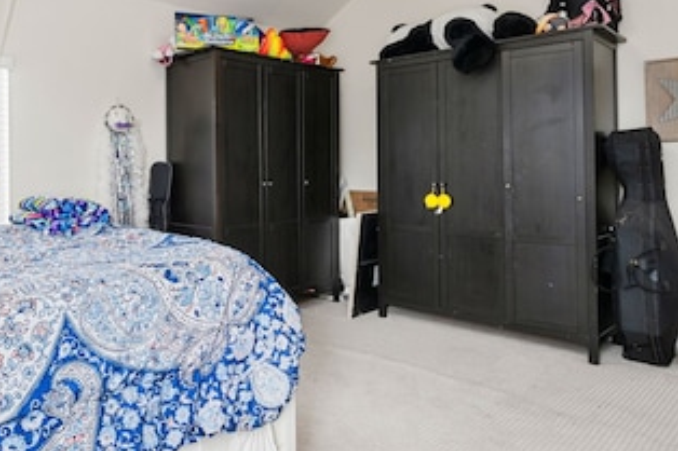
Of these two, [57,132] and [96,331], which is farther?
[57,132]

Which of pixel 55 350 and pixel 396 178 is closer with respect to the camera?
pixel 55 350

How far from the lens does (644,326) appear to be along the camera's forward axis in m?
3.85

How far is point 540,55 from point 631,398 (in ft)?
6.41

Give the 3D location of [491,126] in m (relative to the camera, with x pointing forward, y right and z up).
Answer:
(4.01, 0.94, 0.68)

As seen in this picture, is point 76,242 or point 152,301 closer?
point 152,301

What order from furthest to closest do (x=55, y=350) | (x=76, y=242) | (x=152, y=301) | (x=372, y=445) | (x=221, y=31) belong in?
(x=221, y=31) → (x=372, y=445) → (x=76, y=242) → (x=152, y=301) → (x=55, y=350)

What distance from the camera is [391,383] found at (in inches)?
130

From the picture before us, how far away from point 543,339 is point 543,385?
0.80 meters

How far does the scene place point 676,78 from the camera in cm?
394

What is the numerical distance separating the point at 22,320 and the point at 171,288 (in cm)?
47

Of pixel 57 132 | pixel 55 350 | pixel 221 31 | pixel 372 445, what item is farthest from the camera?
pixel 221 31

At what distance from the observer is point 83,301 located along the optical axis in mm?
1441

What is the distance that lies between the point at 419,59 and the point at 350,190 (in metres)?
1.42

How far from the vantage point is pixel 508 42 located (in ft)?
12.6

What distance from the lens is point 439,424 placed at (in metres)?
2.89

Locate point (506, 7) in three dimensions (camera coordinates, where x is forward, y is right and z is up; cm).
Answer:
(439, 117, 162)

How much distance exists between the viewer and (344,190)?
5230 millimetres

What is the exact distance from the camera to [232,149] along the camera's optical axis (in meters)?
3.98

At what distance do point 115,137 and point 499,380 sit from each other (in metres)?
2.80

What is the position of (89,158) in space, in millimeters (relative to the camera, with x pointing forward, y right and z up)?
(3652, -1729, 458)

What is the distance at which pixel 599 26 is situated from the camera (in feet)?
12.0

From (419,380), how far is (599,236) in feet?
4.69
